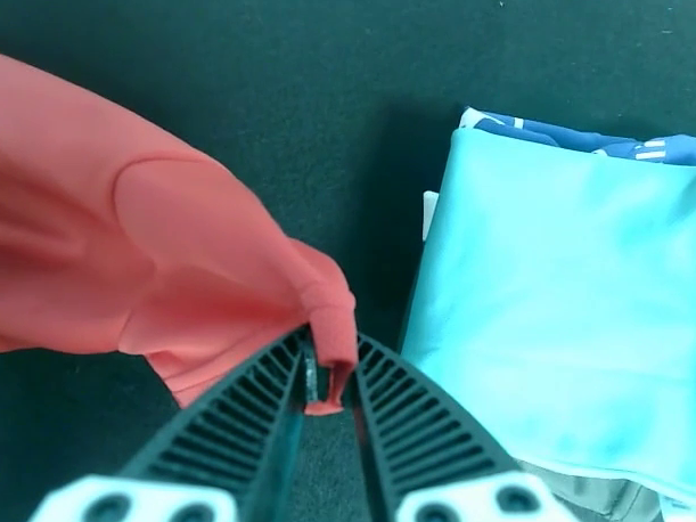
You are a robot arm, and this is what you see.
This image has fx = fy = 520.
**Question:** Report the depth difference of pixel (186, 124) with respect to the cyan shirt @ (559, 320). Answer in cm.
**Answer:** approx. 7.6 cm

**Question:** Distance from the cyan shirt @ (559, 320) to pixel (353, 17), in cm?
**Answer:** approx. 21.2 cm

**Question:** What distance is there between pixel (104, 429) and pixel (186, 124), in cm?
**Answer:** approx. 17.4 cm

**Question:** Tell me the distance between the camera and pixel (272, 57). Answer in cm.
**Answer:** approx. 30.5 cm

**Question:** Is the camera closer to pixel (353, 17) than to pixel (504, 467)? Reply YES or NO.
**Answer:** NO

